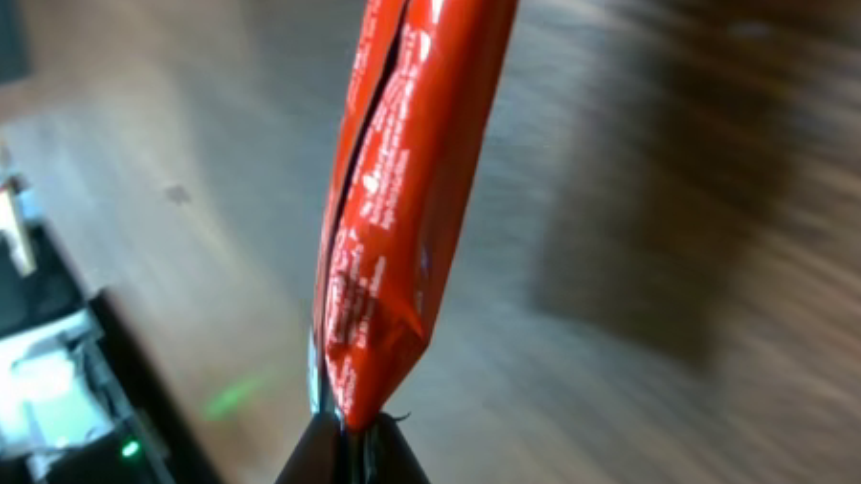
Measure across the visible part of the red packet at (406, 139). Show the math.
Real size ≈ 1.7 cm
Endpoints: (342, 123), (478, 157)
Size in the image = sqrt((478 - 342)^2 + (157 - 123)^2) = 140 px
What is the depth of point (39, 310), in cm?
243.9
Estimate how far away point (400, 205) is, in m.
0.072
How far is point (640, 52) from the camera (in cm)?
8.8
